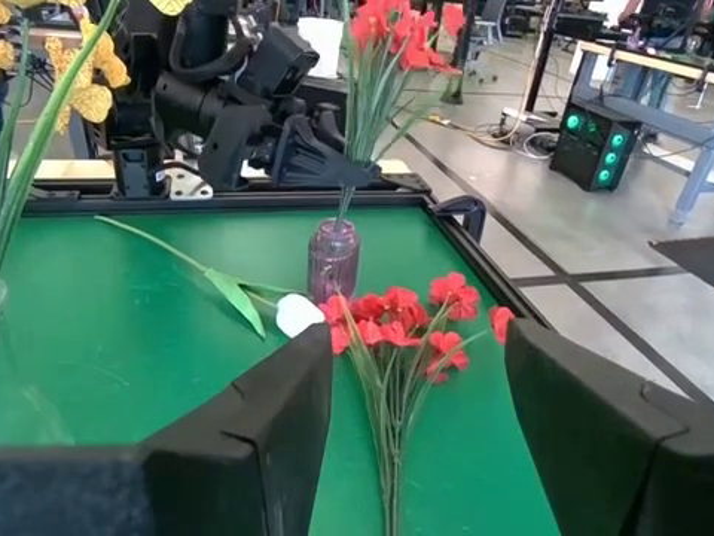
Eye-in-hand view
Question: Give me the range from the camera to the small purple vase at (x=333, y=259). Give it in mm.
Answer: around 409 mm

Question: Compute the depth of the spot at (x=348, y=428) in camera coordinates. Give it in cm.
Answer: around 34.7 cm

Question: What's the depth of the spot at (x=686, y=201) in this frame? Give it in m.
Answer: around 2.882 m

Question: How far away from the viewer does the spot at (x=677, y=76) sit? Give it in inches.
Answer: around 113.6 in

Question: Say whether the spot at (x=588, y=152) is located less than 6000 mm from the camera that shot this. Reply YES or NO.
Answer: YES

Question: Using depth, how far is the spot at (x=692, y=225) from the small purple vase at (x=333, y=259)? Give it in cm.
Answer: around 318.6 cm

